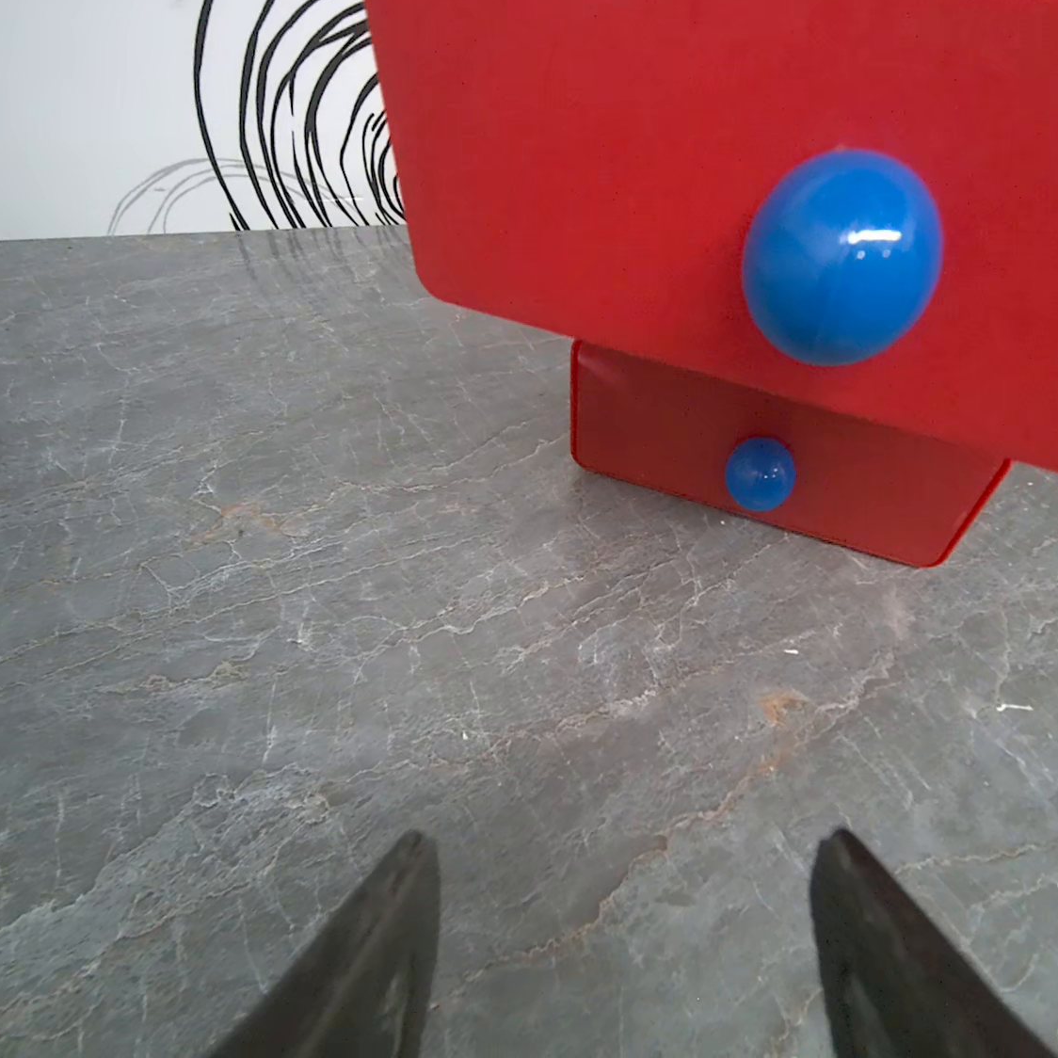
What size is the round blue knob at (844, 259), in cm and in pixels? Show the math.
Physical size ≈ 2.9 cm
Opposite edges: (774, 189), (911, 326)
Size in the image = √((911 - 774)² + (326 - 189)²) = 194 px
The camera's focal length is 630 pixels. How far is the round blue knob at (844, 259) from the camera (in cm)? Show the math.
Distance = focal length · physical size / size in the image = 630 · 2.9 / 194 = 9.4 cm
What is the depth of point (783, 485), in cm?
27.7
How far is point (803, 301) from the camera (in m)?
0.095
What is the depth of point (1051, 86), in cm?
9.1
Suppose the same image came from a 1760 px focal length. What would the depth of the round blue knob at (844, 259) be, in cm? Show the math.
Distance = focal length · physical size / size in the image = 1760 · 2.9 / 194 = 26.3 cm
